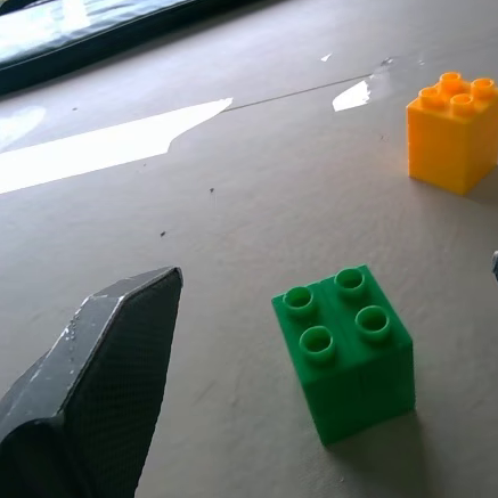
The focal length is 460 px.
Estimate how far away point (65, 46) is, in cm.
41.3
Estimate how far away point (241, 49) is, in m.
0.385
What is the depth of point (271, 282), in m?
0.173
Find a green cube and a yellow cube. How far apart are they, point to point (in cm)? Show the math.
Green cube: at (348, 340), depth ≈ 11.0 cm
Yellow cube: at (456, 114), depth ≈ 17.5 cm
Offset in the image plane ≈ 9.0 cm
Depth offset = 17.5 - 11.0 = 6.5 cm
Total distance = sqrt(offset in the image plane^2 + depth offset^2) = sqrt(9.0^2 + 6.5^2) = 11.1 cm
